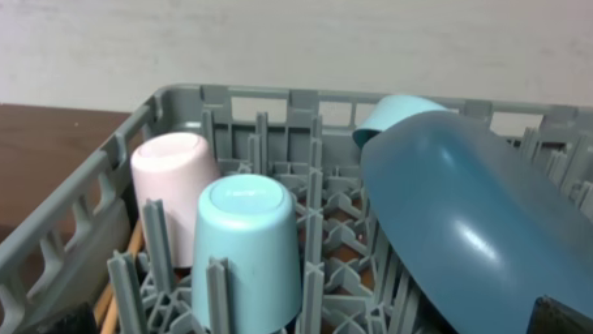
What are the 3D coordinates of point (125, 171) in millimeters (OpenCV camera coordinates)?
(-138, 4, 348)

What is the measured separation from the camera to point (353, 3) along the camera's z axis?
544 mm

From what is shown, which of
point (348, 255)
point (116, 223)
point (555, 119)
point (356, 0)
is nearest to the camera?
point (116, 223)

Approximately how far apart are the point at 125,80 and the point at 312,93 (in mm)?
315

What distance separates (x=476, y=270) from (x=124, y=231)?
0.884 feet

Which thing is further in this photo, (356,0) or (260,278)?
(356,0)

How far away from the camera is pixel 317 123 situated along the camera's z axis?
45.4 cm

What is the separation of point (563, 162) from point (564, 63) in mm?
179

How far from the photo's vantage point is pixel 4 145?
1.738ft

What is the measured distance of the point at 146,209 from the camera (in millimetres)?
283

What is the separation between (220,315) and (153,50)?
457 mm

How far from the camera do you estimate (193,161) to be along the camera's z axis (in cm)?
29.9

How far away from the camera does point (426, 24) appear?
54.8 centimetres

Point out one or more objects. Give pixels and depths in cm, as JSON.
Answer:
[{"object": "cups", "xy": [246, 256], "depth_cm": 23.7}]

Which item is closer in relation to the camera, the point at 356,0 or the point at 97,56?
the point at 356,0

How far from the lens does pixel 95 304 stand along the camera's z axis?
0.958ft

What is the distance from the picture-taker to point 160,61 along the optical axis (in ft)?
1.975

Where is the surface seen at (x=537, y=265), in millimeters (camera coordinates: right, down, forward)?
(103, 42, 175)
